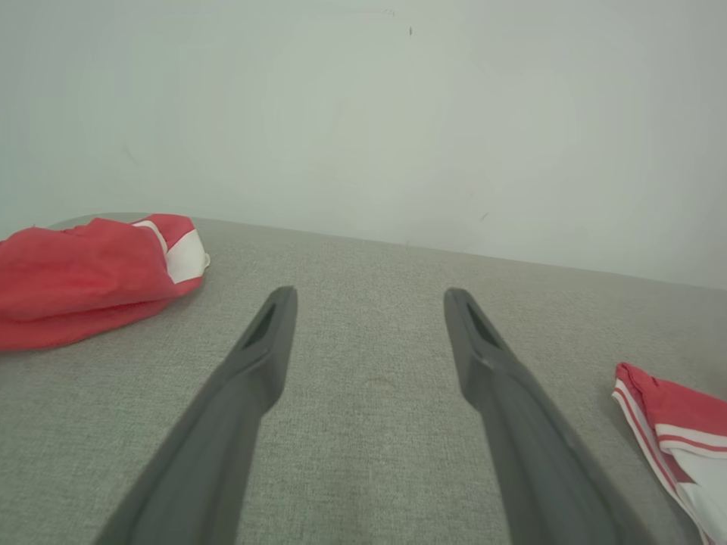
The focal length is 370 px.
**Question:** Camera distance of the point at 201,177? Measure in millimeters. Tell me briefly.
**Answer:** From where the picture was taken, the point at 201,177 is about 572 mm away.

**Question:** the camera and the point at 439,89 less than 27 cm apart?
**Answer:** no

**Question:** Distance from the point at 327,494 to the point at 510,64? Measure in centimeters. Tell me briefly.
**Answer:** Straight-line distance, the point at 510,64 to the point at 327,494: 57.0 cm.

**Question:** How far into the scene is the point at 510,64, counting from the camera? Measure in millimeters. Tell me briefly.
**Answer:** From where the picture was taken, the point at 510,64 is about 513 mm away.

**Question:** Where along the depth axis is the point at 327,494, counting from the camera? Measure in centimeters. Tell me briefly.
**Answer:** From the viewpoint of this photo, the point at 327,494 is 18.3 cm away.

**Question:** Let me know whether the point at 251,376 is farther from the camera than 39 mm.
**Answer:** yes

